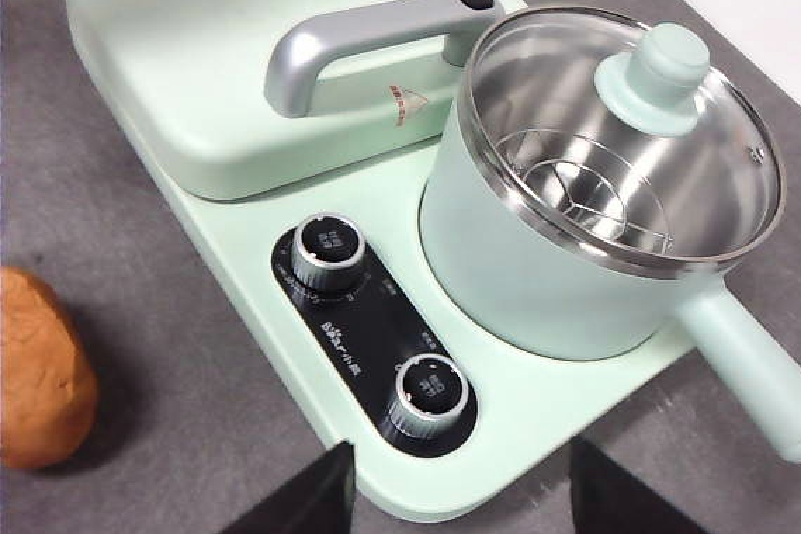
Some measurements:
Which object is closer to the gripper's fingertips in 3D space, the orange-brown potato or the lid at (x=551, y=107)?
The orange-brown potato
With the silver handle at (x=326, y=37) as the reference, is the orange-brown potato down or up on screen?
Down
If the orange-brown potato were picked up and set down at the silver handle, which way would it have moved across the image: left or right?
Right
